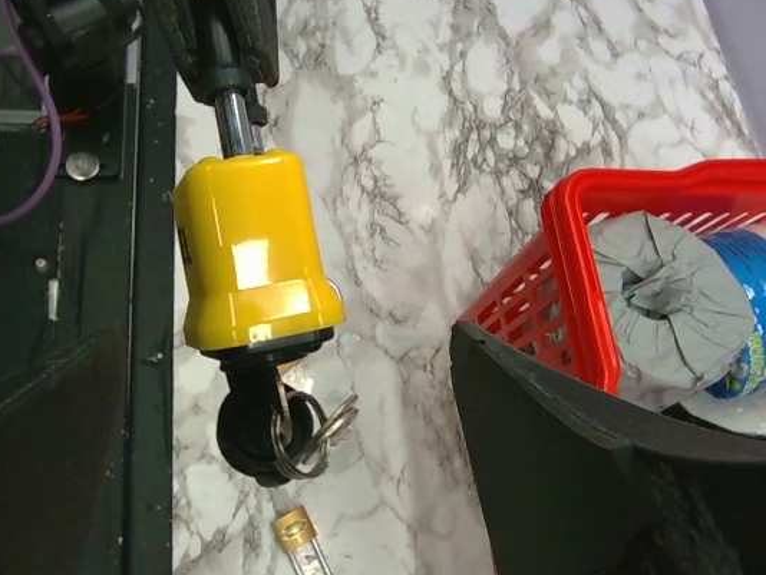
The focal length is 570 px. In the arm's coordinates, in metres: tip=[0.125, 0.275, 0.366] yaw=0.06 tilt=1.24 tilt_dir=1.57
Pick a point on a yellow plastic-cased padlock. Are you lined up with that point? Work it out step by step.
Yellow plastic-cased padlock: pixel (257, 283)
Where the gripper would land, going straight down: (287, 332)
Error right in the picture ≈ -0.012 m
Error up in the picture ≈ -0.002 m
Picture right, in the arm's axes = (cos(yaw), sin(yaw)) = (cos(0.06), sin(0.06)) = (0.998, 0.060)
Picture up, in the arm's axes = (-sin(yaw), cos(yaw)) = (-0.060, 0.998)
Move = error right · picture right + error up · picture up = -0.012 · (0.998, 0.060) + (-0.002) · (-0.060, 0.998) = (-0.012, -0.003) m
Target = tip + move = (0.125, 0.275) + (-0.012, -0.003) = (0.113, 0.272) m
Distance to move = √((-0.012)² + (-0.003)²) = 0.012 m
Lined up (within 0.02 m)? 0.012 < 0.02, so yes
